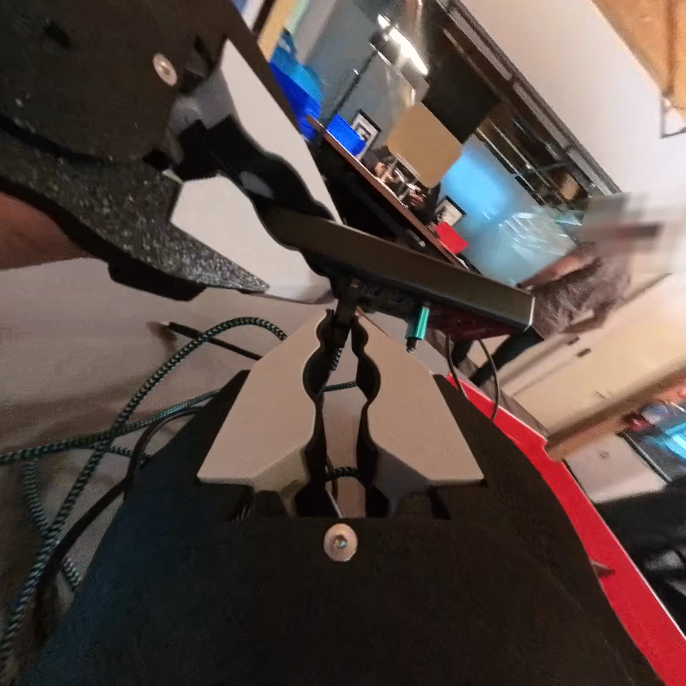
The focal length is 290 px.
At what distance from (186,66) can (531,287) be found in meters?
2.654

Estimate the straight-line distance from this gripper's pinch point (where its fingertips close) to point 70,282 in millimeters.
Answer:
207

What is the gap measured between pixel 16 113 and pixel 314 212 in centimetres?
10.2

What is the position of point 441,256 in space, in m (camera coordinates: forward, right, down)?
(1.683, 0.578, -0.507)

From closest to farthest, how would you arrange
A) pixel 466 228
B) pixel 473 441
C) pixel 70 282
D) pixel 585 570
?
pixel 585 570, pixel 473 441, pixel 70 282, pixel 466 228

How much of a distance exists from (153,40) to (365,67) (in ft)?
5.668

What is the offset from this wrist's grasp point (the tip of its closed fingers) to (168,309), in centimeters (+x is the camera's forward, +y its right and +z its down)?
(9.8, -15.2, -1.6)

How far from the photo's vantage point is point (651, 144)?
9.428 feet

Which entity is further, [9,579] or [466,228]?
[466,228]

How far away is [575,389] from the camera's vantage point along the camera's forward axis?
4187mm

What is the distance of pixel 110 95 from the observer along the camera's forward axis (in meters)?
0.064

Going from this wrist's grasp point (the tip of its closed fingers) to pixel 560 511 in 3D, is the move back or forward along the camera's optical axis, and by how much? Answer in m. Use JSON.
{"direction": "back", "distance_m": 0.095}

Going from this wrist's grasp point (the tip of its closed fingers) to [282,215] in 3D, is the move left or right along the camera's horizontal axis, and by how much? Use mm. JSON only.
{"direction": "left", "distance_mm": 28}

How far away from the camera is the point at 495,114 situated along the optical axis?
122.81 inches

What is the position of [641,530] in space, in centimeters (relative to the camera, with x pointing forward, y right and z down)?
(140.3, 145.3, 91.2)

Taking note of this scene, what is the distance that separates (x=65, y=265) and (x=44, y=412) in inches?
4.91

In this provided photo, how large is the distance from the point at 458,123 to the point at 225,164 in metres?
1.657

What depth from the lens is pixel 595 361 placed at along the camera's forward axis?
393.2cm

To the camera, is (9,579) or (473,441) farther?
(9,579)

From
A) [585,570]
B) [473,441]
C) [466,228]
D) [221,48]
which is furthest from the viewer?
[466,228]

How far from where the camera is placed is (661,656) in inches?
9.49

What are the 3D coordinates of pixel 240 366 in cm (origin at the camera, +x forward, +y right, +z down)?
(26.3, -9.3, 2.1)

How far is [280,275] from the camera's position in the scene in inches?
4.58

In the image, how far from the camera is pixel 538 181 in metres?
3.279

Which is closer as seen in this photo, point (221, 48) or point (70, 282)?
point (221, 48)

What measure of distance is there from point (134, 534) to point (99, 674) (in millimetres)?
20

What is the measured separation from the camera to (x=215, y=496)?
61 millimetres
